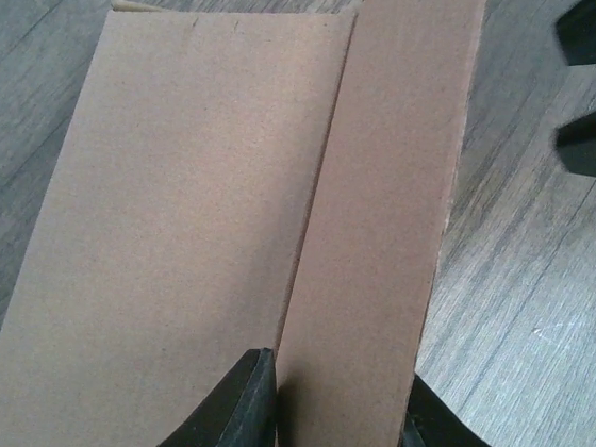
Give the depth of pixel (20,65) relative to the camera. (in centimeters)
20.4 cm
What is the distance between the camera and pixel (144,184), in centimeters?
12.6 cm
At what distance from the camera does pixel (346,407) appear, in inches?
2.8 in
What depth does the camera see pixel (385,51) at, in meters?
0.092 m
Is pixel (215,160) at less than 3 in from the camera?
nope
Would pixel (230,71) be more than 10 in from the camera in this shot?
nope
